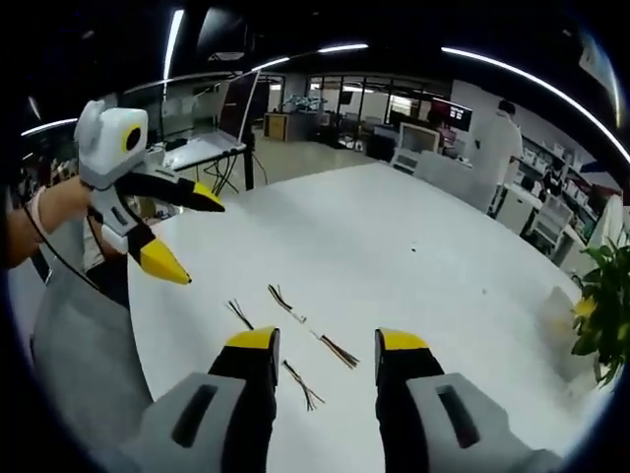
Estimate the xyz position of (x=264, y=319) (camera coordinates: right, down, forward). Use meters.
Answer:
(-0.088, 0.127, 0.290)

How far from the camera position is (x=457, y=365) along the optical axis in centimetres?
23.2

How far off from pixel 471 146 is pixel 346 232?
3.94 metres

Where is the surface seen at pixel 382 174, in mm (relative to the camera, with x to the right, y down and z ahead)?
(286, -292, 920)

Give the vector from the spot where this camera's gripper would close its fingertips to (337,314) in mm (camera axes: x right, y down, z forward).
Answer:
(13, 69, 184)

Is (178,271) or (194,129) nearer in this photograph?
(178,271)

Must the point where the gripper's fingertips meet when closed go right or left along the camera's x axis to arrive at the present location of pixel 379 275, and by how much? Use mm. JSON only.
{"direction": "right", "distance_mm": 102}

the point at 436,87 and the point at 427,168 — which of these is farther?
the point at 436,87

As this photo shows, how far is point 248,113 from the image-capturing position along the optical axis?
49.7 cm

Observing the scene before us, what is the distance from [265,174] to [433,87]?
13.292ft

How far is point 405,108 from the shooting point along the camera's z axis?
360.1 cm

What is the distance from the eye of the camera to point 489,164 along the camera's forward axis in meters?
2.66

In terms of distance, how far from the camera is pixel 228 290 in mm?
323

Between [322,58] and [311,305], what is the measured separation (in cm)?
594.7

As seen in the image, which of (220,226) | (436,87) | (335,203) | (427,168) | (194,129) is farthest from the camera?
(194,129)

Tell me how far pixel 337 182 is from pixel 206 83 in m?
5.44

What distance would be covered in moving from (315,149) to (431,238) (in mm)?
3962

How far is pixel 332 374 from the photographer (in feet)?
0.76

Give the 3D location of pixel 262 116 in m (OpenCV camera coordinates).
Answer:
(-1.592, -3.212, 4.719)

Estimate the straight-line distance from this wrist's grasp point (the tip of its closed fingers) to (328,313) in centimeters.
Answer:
19.7

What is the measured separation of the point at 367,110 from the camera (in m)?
4.13

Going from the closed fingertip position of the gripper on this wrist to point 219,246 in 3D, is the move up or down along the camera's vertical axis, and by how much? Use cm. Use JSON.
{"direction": "up", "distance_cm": 3.3}

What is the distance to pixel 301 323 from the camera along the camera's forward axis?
29.3cm

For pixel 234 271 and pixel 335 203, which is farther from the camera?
pixel 335 203

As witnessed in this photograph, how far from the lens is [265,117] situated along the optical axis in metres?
4.34

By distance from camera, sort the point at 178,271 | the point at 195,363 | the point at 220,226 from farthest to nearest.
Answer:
the point at 220,226 → the point at 195,363 → the point at 178,271

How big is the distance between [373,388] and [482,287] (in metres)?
0.37
